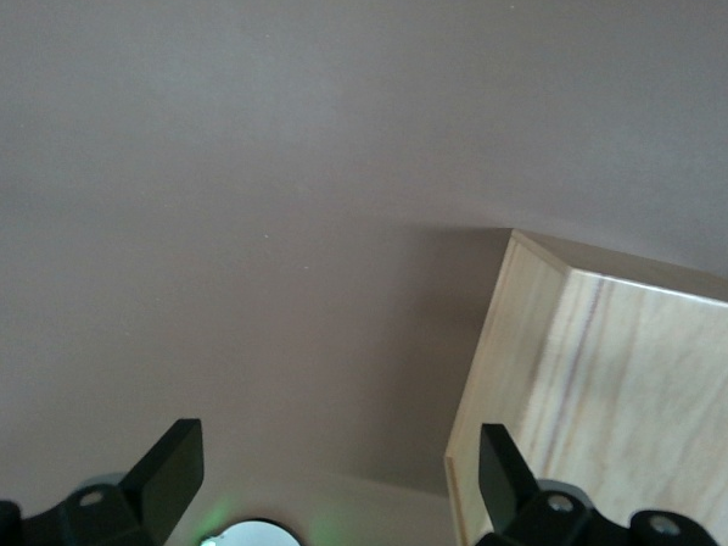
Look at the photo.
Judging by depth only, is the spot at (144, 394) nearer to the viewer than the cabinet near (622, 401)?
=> No.
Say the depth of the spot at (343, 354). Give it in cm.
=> 66.1 cm.
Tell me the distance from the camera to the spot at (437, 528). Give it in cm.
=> 72.1 cm.
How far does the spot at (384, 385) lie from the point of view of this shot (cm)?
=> 66.8 cm.
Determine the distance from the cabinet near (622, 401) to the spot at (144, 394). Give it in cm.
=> 62.6 cm.
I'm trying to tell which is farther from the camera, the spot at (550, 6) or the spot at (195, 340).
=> The spot at (195, 340).
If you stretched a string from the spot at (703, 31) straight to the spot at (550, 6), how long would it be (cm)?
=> 17.7 cm.
